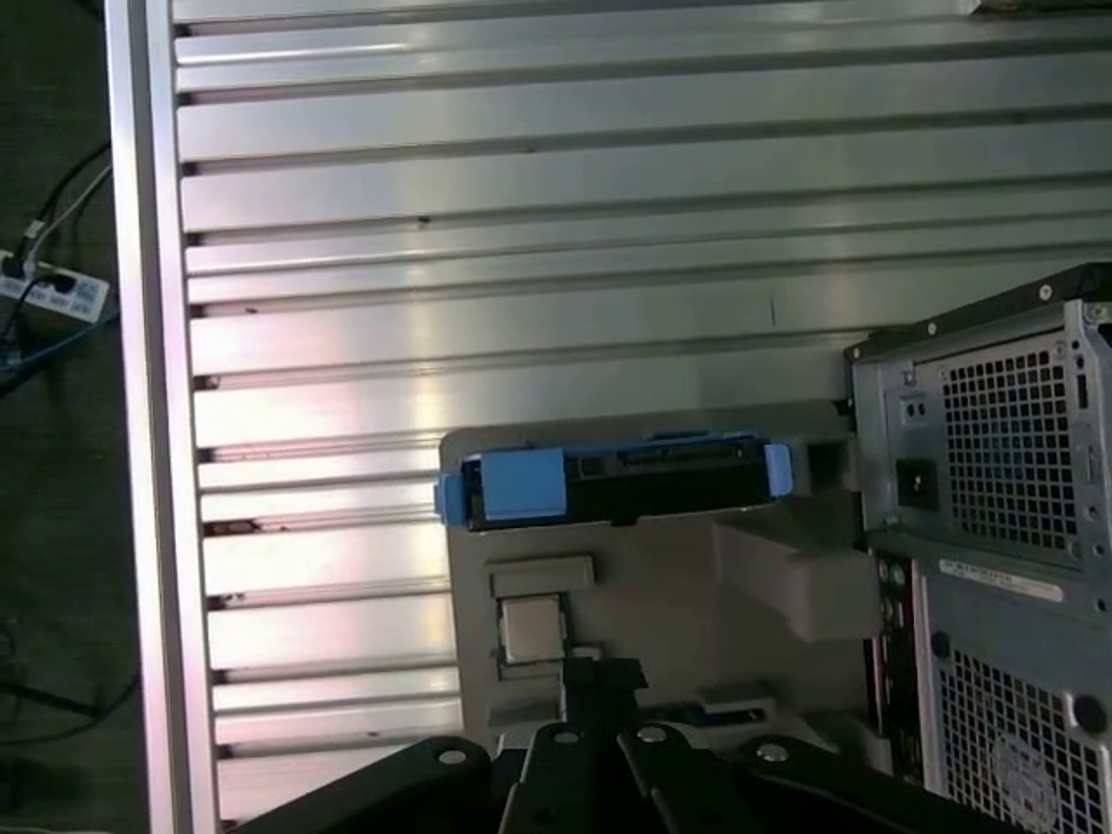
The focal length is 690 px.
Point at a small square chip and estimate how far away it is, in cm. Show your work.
Location: (530, 628)
Endpoints: (529, 596), (535, 662)
Apparent size = √((535 − 529)² + (662 − 596)²) = 66 px
True size ≈ 3.3 cm
Depth = focal length × true size ÷ apparent size = 690 × 3.3 ÷ 66 = 34.5 cm
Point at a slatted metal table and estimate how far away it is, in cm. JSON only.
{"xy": [523, 228], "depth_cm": 38.4}
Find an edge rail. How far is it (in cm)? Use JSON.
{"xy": [148, 436], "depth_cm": 37.2}
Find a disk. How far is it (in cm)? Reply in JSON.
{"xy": [608, 482], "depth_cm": 22.2}
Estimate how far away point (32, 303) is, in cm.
115.5
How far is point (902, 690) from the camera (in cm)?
33.6
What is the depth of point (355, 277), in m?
0.381
